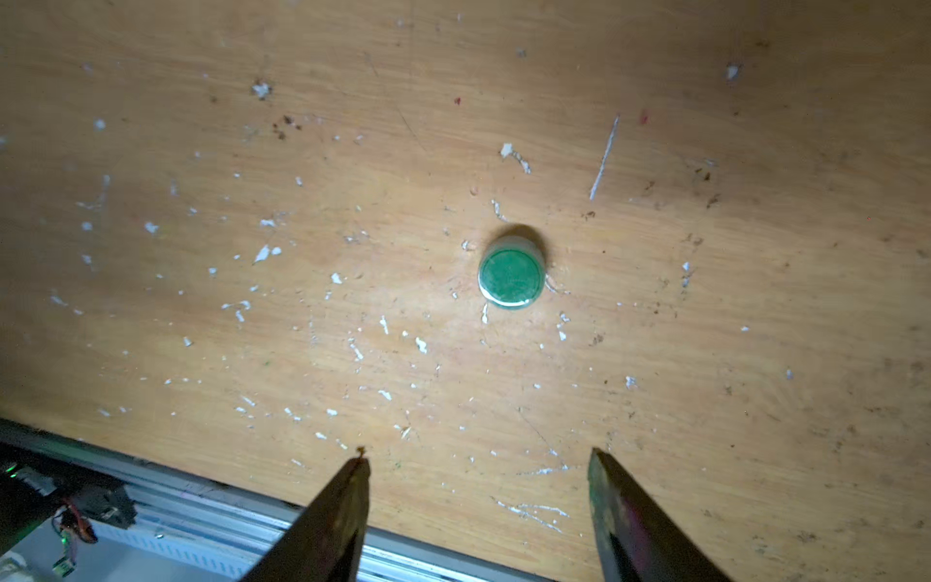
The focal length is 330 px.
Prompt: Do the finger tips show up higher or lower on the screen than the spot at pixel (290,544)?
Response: The finger tips are higher in the image.

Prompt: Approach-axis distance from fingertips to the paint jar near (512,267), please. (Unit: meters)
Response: The approach depth from the fingertips to the paint jar near (512,267) is about 0.078 m.

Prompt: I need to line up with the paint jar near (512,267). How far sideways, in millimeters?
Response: Lining my fingers up with the paint jar near (512,267) takes a sideways move of 18 mm right.

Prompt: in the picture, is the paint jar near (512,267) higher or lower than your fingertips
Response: The paint jar near (512,267) is higher in the picture.

